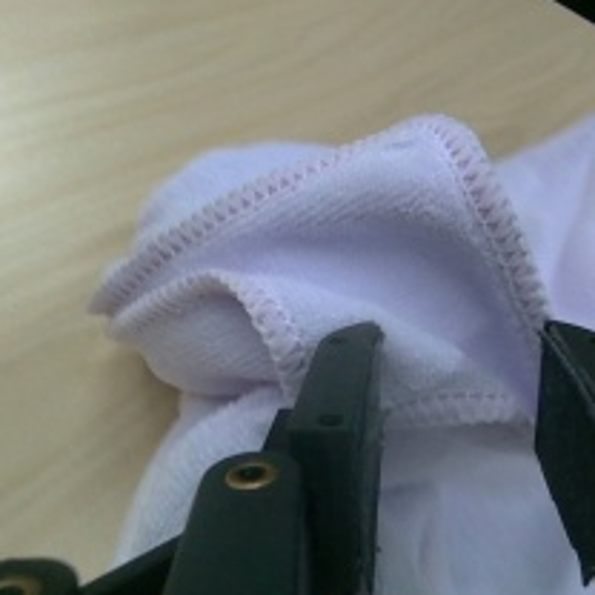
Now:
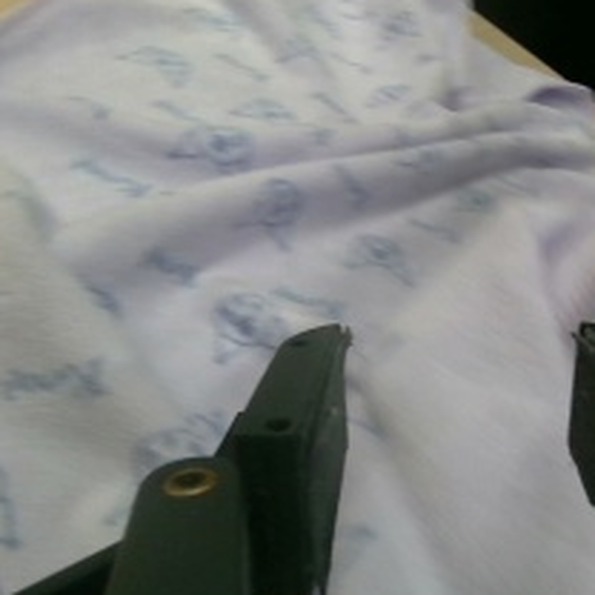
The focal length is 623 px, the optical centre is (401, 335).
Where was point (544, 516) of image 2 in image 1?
hidden
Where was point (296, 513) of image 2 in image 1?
on the gripper
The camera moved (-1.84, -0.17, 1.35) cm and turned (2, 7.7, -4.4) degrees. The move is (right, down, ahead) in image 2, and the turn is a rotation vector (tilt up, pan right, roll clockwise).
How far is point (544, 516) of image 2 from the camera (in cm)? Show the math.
Match in image 1: hidden, so can't triangulate
Depth ≈ 21.2 cm
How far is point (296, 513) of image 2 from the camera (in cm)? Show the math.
Match in image 1: it moves with the camera, so can't triangulate
Depth ≈ 7.4 cm
